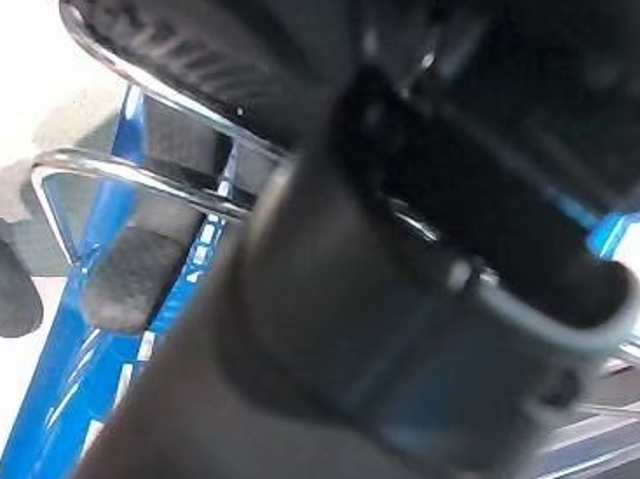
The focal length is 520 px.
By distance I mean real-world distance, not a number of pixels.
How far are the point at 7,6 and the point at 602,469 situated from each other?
0.654 meters

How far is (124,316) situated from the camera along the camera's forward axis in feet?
0.392

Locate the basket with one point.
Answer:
(60, 418)

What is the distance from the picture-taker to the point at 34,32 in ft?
1.644

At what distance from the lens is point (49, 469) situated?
0.755 ft

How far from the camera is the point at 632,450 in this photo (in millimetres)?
432

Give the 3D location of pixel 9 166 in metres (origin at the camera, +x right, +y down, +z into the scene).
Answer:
(-0.277, -0.061, 0.526)

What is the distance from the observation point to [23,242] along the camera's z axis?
1.777 ft

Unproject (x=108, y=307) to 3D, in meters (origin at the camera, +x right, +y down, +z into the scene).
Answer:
(-0.045, 0.015, 0.119)

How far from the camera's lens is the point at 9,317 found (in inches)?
21.42

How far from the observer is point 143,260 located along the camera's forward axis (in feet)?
0.398

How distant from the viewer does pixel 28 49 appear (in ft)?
1.654
